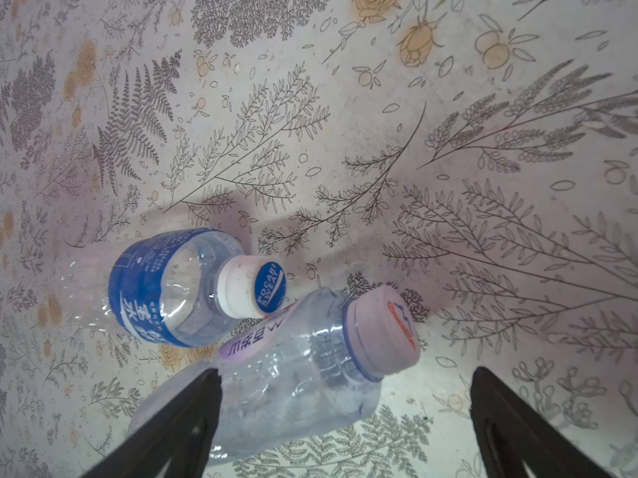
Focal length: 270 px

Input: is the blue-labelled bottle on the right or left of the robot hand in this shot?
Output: Left.
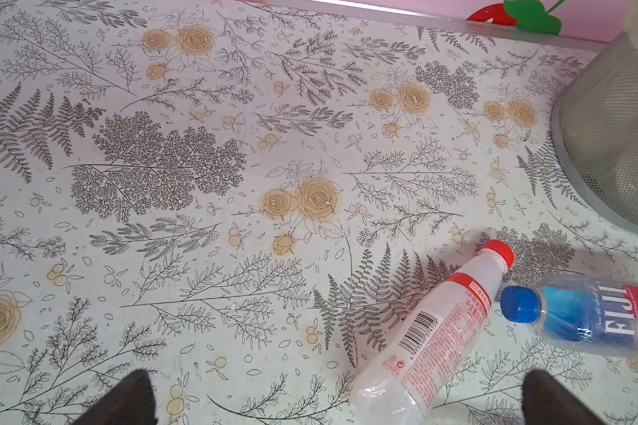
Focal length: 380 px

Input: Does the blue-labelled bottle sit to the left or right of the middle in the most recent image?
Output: Right.
